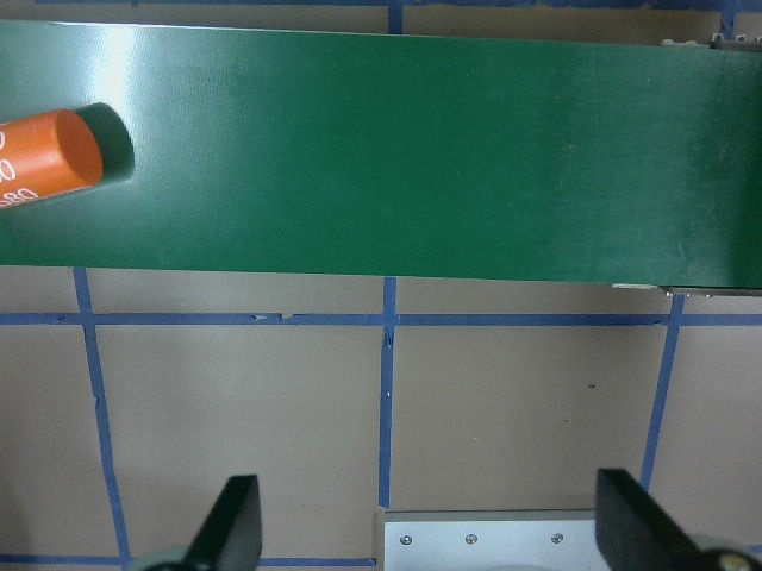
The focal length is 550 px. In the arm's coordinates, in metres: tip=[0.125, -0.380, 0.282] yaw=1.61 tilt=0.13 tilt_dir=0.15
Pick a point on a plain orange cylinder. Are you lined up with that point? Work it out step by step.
Plain orange cylinder: at (51, 157)
Spot straight below the gripper: (393, 272)
Gap right in the picture ≈ -0.195 m
Gap up in the picture ≈ 0.096 m
Picture right, in the arm's axes = (cos(yaw), sin(yaw)) = (cos(1.61), sin(1.61)) = (-0.039, 0.999)
Picture up, in the arm's axes = (-sin(yaw), cos(yaw)) = (-0.999, -0.039)
Move = gap right × picture right + gap up × picture up = -0.195 × (-0.039, 0.999) + 0.096 × (-0.999, -0.039) = (-0.088, -0.199) m
Goal = tip + move = (0.125, -0.380) + (-0.088, -0.199) = (0.037, -0.579) m
Distance to move = √((-0.088)² + (-0.199)²) = 0.218 m
Lined up (within 0.02 m)? 0.218 ≥ 0.02, so no
